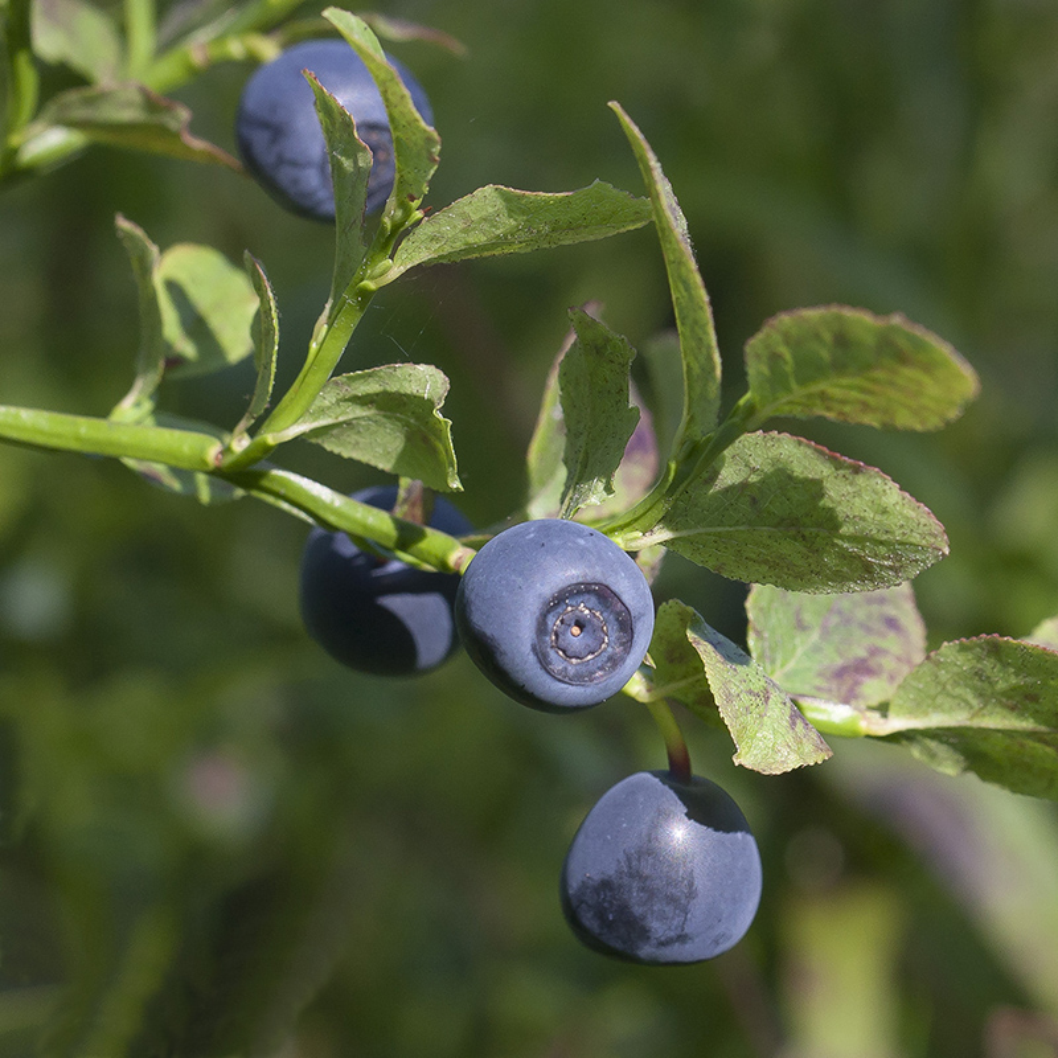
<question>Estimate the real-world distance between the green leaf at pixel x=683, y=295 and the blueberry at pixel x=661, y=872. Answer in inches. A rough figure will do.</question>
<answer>The distance from the green leaf at pixel x=683, y=295 to the blueberry at pixel x=661, y=872 is 1 inch.</answer>
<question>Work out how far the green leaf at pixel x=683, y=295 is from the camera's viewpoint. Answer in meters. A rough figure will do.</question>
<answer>From the viewpoint of this photo, the green leaf at pixel x=683, y=295 is 0.07 meters away.</answer>
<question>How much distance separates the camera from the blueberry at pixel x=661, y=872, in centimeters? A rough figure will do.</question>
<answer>Seen from the camera, the blueberry at pixel x=661, y=872 lies at a depth of 8 centimeters.</answer>
